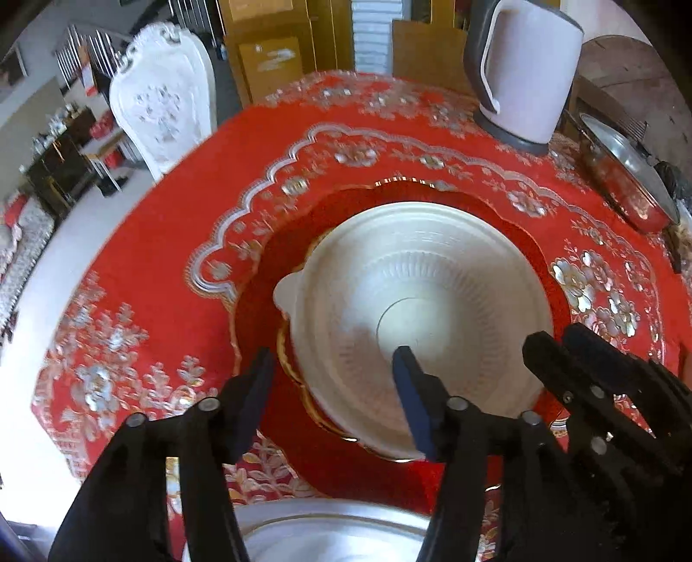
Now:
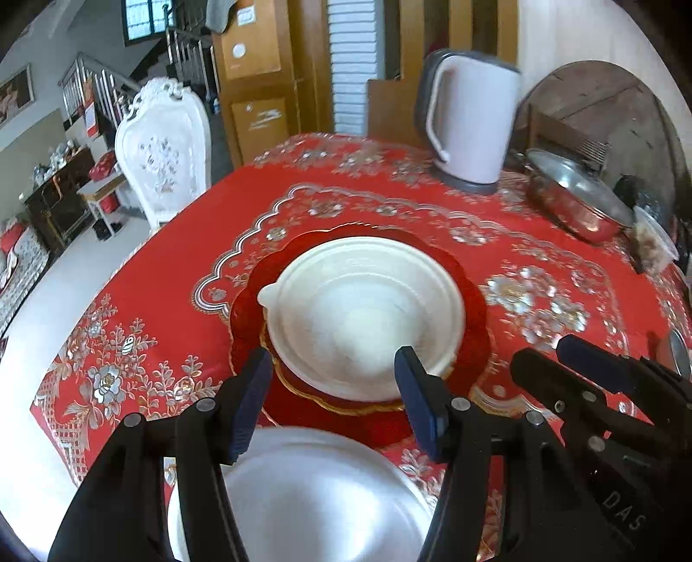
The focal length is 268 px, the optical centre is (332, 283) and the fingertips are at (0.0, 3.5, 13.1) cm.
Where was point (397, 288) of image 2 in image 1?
[463, 275]
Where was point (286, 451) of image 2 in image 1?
[301, 527]
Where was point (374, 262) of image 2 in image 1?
[436, 237]
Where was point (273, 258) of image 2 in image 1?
[293, 221]
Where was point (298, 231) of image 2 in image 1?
[323, 184]
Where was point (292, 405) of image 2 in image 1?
[317, 448]
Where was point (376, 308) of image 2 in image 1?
[433, 300]
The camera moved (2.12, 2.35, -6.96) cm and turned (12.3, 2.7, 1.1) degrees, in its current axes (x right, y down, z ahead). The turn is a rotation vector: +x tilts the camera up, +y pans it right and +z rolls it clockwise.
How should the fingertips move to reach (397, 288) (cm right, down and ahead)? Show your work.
Match in image 1: (463, 275)
Lens distortion: too large to triangulate
Depth ≈ 24.5 cm
Right of the camera = (x - centre x) · depth / focal length = (397 - 332) · 24.5 / 268 = 5.9 cm
Down from the camera = (y - centre y) · depth / focal length = (288 - 283) · 24.5 / 268 = 0.5 cm
From the fingertips = (right, down, depth) - fingertips = (5.9, 0.5, 24.5) - (0.0, 3.5, 13.1) = (5.9, -3.0, 11.4) cm
Between the fingers? no
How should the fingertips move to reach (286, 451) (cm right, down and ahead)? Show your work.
Match in image 1: (301, 527)
Lens distortion: too large to triangulate
Depth ≈ 12.4 cm
Right of the camera ≈ -2.5 cm
Down from the camera ≈ 9.3 cm
From the fingertips = (right, down, depth) - fingertips = (-2.5, 9.3, 12.4) - (0.0, 3.5, 13.1) = (-2.5, 5.8, -0.7) cm
Between the fingers? no
